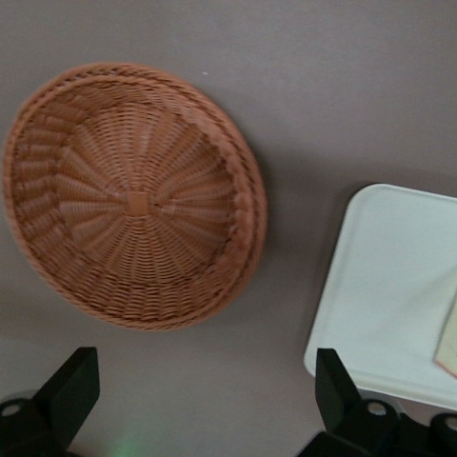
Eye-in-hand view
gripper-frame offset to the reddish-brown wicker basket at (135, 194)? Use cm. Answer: Left 10.6 cm; up 5.2 cm; forward 28.2 cm
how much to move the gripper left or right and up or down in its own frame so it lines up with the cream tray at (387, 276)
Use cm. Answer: Right 18.9 cm; down 4.2 cm
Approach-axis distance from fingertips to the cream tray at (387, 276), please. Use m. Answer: 0.263 m
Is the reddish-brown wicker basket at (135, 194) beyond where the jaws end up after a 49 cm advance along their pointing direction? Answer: No
